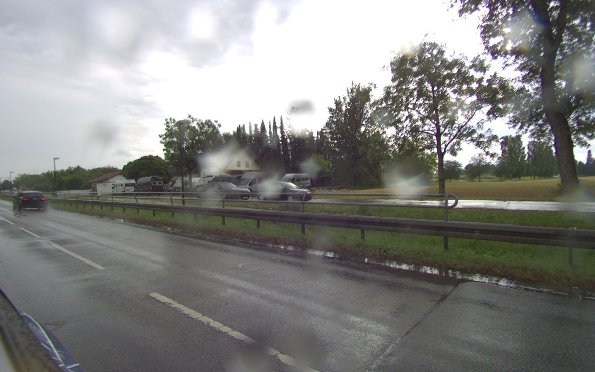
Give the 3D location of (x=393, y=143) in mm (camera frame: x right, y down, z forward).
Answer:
(7432, -3026, 22966)

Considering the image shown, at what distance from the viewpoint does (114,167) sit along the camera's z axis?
76037 millimetres

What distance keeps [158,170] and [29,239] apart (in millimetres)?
49256

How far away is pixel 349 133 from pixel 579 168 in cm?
2043

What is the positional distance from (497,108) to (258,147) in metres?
56.4

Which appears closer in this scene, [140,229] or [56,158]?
[140,229]

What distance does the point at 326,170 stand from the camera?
4584 cm

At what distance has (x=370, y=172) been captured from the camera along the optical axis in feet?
132

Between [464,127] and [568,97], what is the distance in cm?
515

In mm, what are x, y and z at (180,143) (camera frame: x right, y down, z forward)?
(-15062, -5335, 41558)

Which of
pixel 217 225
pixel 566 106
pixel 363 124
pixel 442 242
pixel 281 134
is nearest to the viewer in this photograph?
pixel 442 242

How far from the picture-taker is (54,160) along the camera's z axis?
128 ft

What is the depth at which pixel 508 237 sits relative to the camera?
556 centimetres

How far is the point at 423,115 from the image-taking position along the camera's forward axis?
74.2 ft

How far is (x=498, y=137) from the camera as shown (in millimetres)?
19099

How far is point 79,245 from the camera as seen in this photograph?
8.35 metres

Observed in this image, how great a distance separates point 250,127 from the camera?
74072 millimetres

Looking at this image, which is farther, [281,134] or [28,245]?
[281,134]

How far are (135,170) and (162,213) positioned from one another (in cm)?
4323

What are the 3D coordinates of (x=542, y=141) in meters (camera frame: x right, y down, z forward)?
(16.31, -2.74, 20.22)

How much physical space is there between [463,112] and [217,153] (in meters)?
28.5

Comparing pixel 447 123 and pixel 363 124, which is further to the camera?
pixel 363 124

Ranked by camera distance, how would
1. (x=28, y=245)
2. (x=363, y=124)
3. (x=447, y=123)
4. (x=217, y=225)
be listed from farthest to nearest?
(x=363, y=124) > (x=447, y=123) > (x=217, y=225) > (x=28, y=245)
